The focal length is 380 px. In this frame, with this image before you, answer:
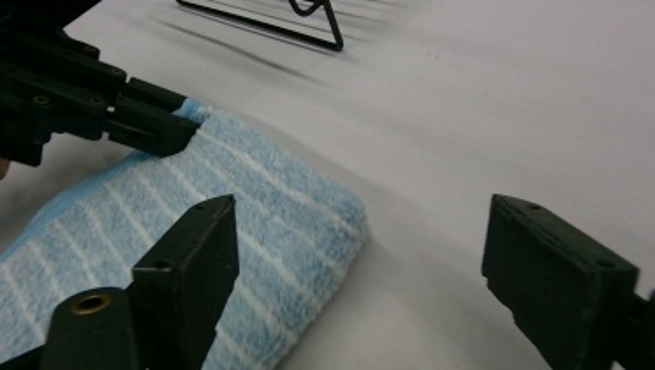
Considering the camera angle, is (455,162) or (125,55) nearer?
(455,162)

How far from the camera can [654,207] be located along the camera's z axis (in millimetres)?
129

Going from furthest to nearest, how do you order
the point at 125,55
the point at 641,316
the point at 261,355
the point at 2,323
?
the point at 125,55 → the point at 2,323 → the point at 261,355 → the point at 641,316

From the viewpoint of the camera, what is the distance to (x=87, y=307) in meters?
0.063

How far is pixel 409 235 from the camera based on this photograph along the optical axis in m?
0.150

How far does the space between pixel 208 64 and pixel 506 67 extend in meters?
0.191

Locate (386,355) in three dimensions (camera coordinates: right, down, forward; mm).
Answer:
(20, 57, 127)

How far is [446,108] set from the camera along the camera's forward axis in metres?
0.181

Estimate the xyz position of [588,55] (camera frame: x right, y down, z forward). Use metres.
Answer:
(0.119, -0.059, 0.174)

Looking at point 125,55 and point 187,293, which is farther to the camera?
point 125,55

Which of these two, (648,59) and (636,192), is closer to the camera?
(636,192)

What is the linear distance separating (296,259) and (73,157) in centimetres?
19.9

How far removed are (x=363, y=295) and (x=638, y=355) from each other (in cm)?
8.9

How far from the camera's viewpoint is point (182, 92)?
0.849 ft

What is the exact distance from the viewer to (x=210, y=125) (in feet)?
0.648

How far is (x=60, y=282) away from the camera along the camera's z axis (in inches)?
6.34

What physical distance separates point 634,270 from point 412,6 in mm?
214

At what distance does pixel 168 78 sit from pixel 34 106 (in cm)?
12.2

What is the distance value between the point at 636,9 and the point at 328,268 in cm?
18.9

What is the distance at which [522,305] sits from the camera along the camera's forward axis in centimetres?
8.4

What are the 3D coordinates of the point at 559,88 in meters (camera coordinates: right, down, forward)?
(0.102, -0.042, 0.169)

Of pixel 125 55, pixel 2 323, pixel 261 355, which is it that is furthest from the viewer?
pixel 125 55

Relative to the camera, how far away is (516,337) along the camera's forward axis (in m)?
0.119
